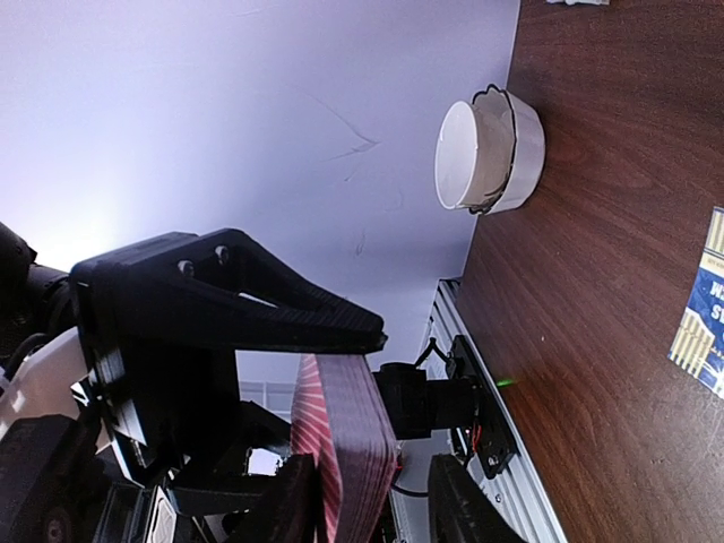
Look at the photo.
- true distance pixel <175, 200> to pixel <285, 434>: 45 cm
- nearest pick (pixel <285, 434>, pixel <408, 173>): Pixel <285, 434>
- pixel <236, 387> vs pixel <175, 200> closest: Pixel <236, 387>
